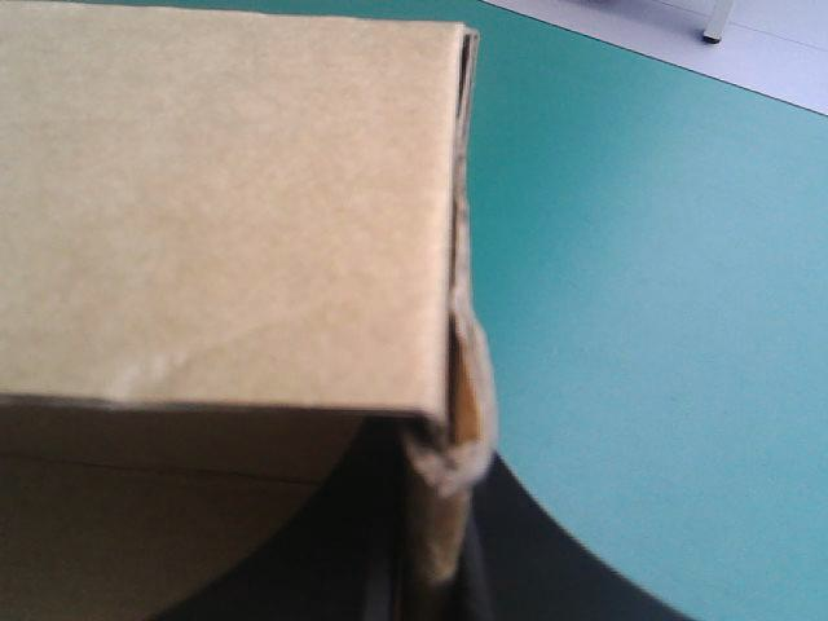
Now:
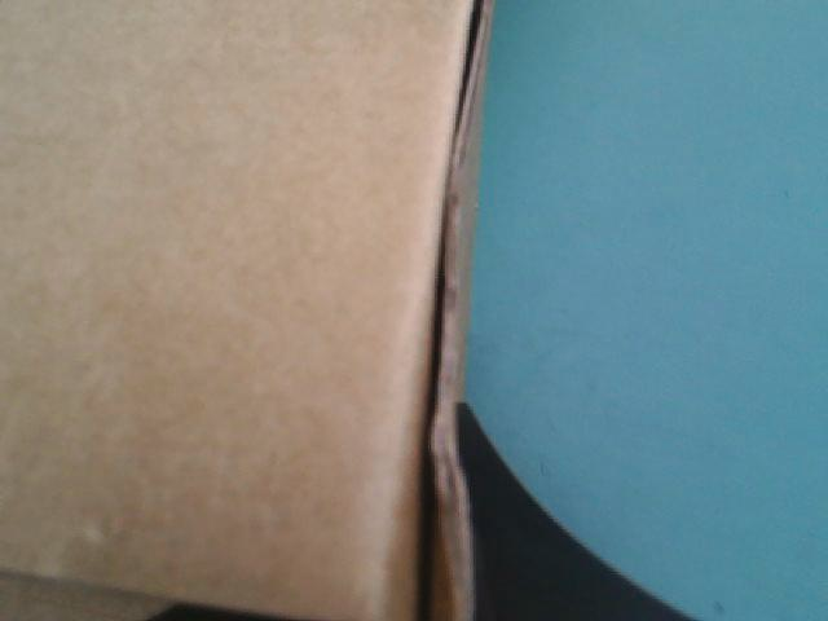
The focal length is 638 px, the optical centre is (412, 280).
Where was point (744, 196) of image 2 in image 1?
out of view
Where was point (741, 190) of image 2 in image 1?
out of view
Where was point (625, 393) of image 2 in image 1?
out of view
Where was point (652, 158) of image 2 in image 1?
[822, 420]
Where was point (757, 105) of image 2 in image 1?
out of view
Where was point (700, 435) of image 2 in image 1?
out of view
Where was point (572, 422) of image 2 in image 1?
out of view
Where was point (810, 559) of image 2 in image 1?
out of view
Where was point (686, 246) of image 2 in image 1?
out of view
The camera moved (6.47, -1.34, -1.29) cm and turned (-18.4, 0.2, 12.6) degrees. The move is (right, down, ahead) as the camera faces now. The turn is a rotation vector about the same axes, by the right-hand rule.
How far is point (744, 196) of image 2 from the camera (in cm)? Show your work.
In image 1: out of view, so can't triangulate
Depth ≈ 27.4 cm
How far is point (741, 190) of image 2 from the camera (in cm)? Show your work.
In image 1: out of view, so can't triangulate
Depth ≈ 27.4 cm
